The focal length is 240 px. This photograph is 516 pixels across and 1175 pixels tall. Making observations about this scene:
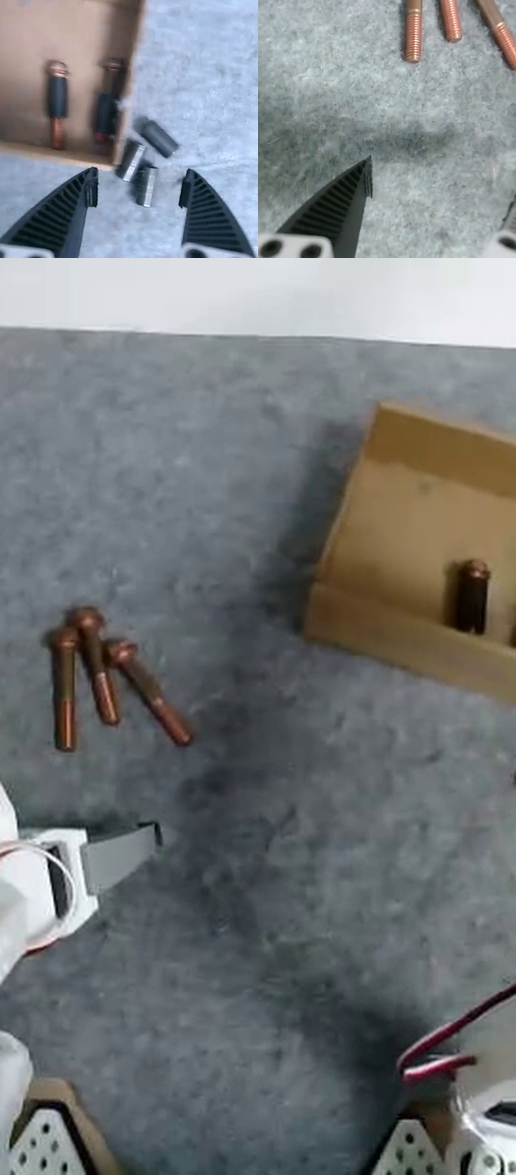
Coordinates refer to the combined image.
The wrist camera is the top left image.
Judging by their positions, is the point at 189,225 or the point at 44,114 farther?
the point at 44,114

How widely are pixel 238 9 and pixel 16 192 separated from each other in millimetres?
268

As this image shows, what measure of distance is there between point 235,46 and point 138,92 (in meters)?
0.102

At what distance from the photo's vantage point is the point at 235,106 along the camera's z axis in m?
0.235

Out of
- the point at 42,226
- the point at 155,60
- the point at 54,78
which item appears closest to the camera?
the point at 42,226

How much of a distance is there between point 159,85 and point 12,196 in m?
0.168

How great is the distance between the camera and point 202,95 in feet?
0.765

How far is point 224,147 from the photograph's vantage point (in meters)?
0.233

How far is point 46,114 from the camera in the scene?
0.720 ft

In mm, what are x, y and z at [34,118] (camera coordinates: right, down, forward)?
(-86, -9, 218)

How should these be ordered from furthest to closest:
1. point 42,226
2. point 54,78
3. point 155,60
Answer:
1. point 155,60
2. point 54,78
3. point 42,226

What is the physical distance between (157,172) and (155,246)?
6.9 centimetres

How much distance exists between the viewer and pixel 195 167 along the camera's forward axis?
0.230 meters

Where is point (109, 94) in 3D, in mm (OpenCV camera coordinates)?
(-17, -30, 212)

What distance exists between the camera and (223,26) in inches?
9.36

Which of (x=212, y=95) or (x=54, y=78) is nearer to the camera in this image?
(x=54, y=78)

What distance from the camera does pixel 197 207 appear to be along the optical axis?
0.099m

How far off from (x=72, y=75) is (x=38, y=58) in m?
0.034

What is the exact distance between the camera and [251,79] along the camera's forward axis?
0.237 meters

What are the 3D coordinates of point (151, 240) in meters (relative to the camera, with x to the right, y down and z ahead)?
(0.020, 0.101, 0.225)

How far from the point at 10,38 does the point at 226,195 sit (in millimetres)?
244

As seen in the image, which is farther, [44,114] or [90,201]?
[44,114]

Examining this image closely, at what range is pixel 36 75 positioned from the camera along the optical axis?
220 millimetres
